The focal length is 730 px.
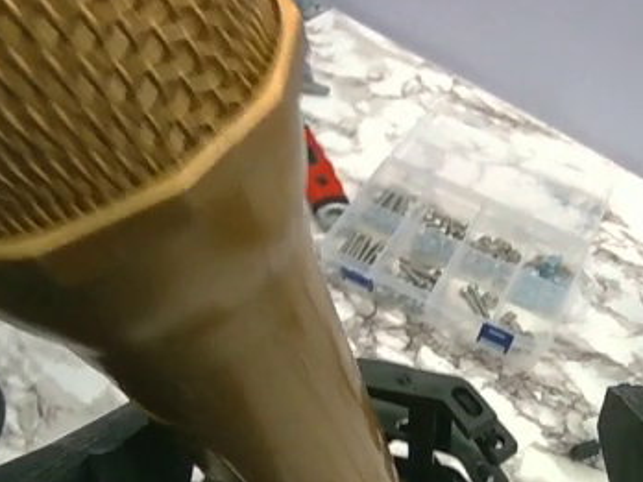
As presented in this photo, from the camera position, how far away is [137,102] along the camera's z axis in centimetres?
6.7

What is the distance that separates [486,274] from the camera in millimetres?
621

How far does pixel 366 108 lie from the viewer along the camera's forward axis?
30.54 inches

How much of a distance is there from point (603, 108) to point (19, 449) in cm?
61.1

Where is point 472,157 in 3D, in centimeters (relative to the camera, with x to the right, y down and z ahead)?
(15.3, -8.4, 73.5)

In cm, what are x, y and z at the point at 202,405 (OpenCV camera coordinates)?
(-1.6, 2.3, 10.2)

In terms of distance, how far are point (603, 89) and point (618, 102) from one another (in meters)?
0.020

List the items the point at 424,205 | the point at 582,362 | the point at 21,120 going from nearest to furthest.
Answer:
the point at 21,120 → the point at 582,362 → the point at 424,205

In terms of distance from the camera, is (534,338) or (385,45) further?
(385,45)

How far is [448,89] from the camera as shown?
2.660 ft

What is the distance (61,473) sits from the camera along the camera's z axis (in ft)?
0.329

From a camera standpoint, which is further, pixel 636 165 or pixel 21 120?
pixel 636 165

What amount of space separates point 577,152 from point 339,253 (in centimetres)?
30.8

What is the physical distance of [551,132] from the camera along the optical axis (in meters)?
0.776

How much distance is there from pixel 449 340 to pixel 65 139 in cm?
53.5

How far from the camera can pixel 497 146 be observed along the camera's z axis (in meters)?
0.750

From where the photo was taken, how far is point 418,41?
85.3 cm

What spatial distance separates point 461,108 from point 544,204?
0.515 ft

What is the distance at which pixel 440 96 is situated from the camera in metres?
0.801

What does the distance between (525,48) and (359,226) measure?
0.939ft

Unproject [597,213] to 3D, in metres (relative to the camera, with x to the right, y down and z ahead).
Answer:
(0.273, -0.029, 0.696)

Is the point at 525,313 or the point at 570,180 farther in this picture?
the point at 570,180

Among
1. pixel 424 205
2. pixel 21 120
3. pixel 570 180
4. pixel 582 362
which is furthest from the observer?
pixel 570 180
